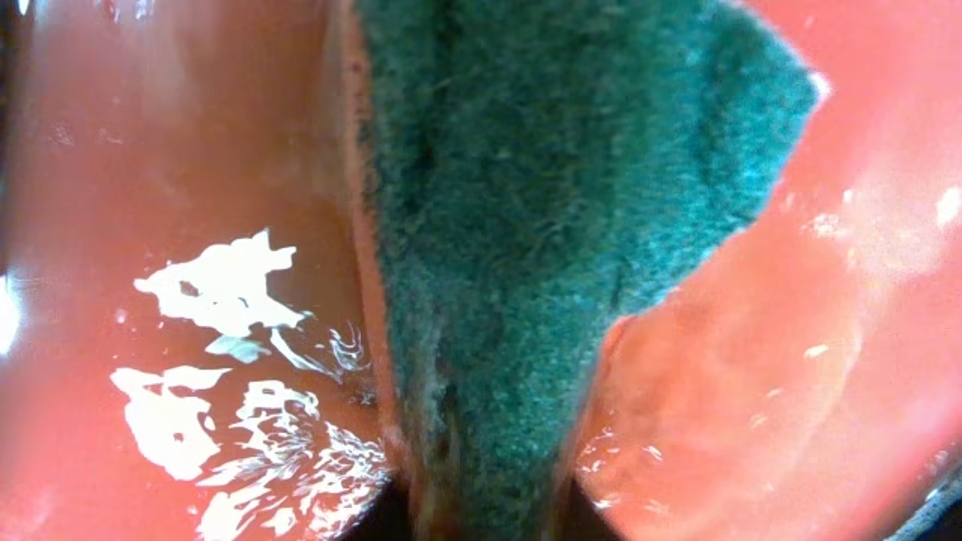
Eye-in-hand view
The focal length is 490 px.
1. How much should the claw move across and up or down to aim at the green sponge, in inches? Use signs: + is right and up.
(0.6, 2.4)
